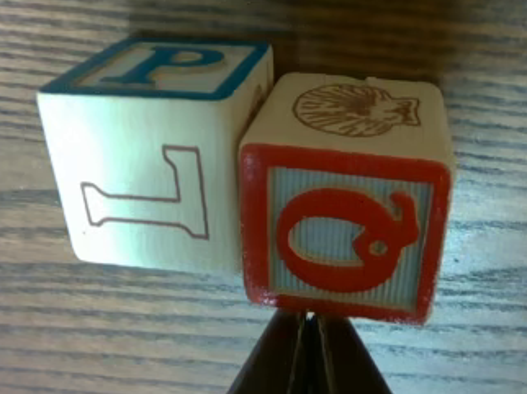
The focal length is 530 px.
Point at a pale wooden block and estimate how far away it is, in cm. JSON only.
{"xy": [146, 111], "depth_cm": 7.4}
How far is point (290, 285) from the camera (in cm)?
8.0
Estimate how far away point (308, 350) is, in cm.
8.1
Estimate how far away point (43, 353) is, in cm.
14.8
